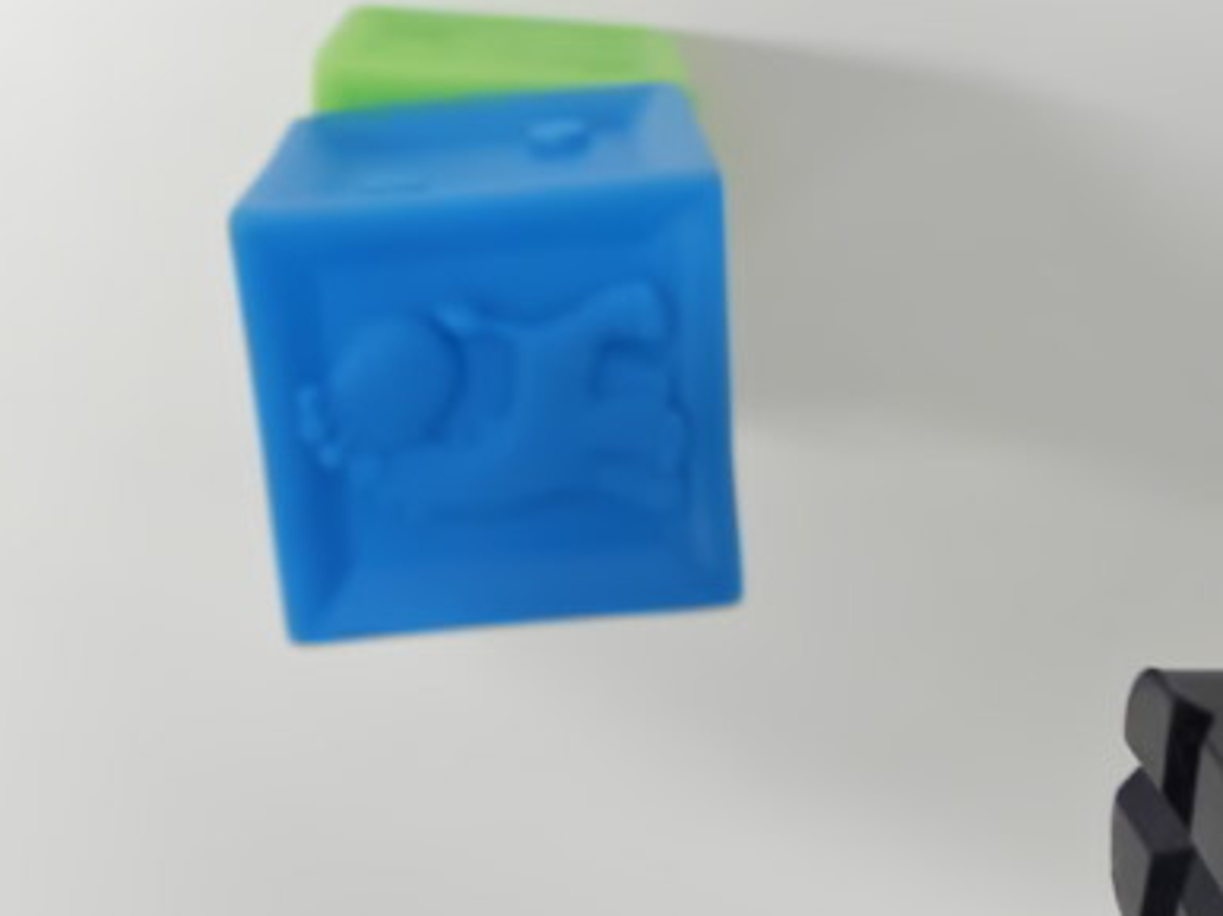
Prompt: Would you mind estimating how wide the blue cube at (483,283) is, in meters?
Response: 0.052

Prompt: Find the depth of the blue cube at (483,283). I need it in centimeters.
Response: 17.7

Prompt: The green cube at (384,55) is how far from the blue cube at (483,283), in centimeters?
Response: 6.2

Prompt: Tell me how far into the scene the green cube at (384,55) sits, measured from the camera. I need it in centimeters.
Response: 22.8

